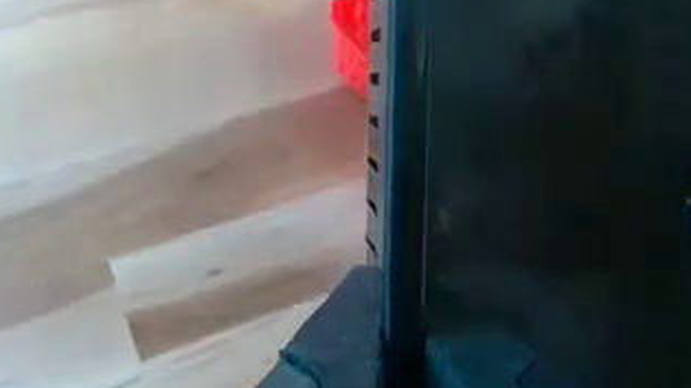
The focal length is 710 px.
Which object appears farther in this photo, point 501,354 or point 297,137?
point 297,137

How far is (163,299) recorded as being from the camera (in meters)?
0.31

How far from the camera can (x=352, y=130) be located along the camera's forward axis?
34.0cm

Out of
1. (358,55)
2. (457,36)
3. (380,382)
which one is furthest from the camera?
(358,55)

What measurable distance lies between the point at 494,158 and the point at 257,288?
168mm

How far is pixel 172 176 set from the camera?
316 mm

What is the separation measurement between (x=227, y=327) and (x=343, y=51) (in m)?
0.14

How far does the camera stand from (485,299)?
18.0 centimetres

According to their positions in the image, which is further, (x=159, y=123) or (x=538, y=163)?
(x=159, y=123)

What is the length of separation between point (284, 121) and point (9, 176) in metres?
0.12

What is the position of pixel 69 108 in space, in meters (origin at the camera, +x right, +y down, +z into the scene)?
(-0.122, -0.038, 0.309)

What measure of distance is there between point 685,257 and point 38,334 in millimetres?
245

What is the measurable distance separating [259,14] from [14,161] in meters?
0.13

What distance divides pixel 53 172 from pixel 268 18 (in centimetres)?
12.1

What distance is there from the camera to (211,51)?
0.33 m

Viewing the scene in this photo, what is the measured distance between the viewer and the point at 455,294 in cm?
17.8

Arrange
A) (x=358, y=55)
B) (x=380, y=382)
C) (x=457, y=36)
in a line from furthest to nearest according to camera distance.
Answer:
(x=358, y=55)
(x=457, y=36)
(x=380, y=382)

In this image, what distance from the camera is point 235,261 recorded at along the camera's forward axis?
0.32 metres

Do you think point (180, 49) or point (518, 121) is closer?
point (518, 121)

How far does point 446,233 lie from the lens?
176 millimetres

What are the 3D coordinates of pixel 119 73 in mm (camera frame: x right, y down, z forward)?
(-102, -54, 317)

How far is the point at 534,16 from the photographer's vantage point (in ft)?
0.58

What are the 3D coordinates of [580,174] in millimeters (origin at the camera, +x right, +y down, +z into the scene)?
(61, -5, 184)
